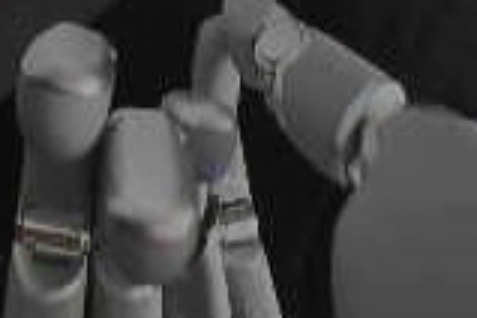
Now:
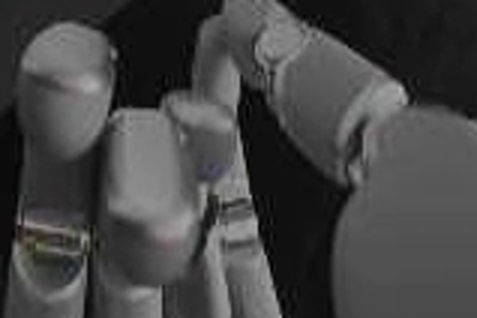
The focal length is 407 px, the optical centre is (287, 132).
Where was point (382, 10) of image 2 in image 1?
[376, 8]
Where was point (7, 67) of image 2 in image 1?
[2, 68]
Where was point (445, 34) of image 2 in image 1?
[439, 32]
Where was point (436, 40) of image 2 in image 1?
[430, 38]
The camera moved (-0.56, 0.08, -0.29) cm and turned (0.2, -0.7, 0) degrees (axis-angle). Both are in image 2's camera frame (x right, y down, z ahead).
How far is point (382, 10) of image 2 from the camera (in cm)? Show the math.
Same point in image 1: (376, 8)
Lens distortion: too large to triangulate
Estimated depth ≈ 107.0 cm
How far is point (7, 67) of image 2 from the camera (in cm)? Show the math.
Same point in image 1: (2, 68)
Lens distortion: too large to triangulate
Estimated depth ≈ 23.8 cm
